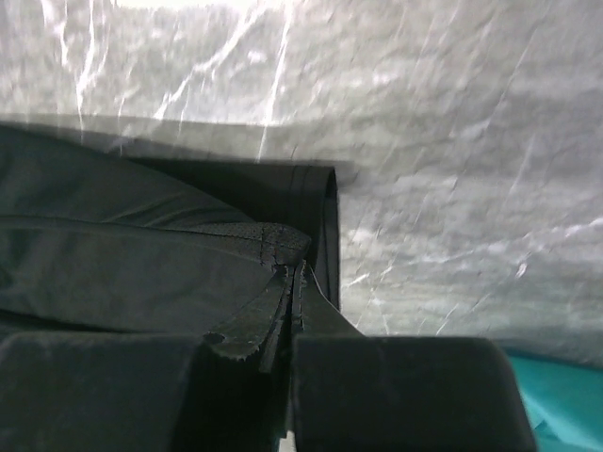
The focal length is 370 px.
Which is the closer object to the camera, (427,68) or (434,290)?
(427,68)

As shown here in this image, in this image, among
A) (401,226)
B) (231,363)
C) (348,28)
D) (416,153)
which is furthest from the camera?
(401,226)

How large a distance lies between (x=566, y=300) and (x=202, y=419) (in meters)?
0.227

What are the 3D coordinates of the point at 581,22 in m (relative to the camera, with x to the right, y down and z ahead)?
(0.104, -0.077, 0.140)

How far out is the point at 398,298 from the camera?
0.228 metres

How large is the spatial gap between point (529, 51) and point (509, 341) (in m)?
0.166

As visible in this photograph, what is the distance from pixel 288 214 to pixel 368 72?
8.2cm

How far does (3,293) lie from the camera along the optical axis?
0.303 m

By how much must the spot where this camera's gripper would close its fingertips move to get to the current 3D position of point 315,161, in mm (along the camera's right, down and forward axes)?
(8, -51, 45)

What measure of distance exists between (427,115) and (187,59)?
0.119 metres

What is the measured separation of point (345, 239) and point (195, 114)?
0.350 ft

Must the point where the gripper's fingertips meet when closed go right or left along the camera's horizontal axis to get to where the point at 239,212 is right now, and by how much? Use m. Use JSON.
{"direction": "left", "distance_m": 0.034}

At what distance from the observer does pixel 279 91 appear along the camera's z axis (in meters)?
0.179

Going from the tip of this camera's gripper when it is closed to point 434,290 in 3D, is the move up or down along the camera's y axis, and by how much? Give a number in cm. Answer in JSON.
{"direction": "down", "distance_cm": 2.1}

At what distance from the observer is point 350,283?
0.230m

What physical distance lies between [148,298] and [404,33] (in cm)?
23.2

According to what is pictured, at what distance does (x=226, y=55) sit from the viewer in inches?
6.92

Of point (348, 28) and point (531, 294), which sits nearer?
point (348, 28)

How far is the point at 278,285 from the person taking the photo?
0.115 m

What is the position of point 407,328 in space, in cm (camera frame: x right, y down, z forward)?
(6.3, 6.7, 23.9)

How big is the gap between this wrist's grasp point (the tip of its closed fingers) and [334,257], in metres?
0.072

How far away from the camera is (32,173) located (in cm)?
23.1

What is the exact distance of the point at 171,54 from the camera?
181mm

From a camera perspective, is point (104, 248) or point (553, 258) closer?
point (553, 258)

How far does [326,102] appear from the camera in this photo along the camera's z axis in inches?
6.96

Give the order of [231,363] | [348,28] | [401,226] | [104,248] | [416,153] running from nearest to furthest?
[231,363], [348,28], [416,153], [401,226], [104,248]

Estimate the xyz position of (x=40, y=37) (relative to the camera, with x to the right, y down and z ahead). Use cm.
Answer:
(-14.0, -9.8, 19.2)
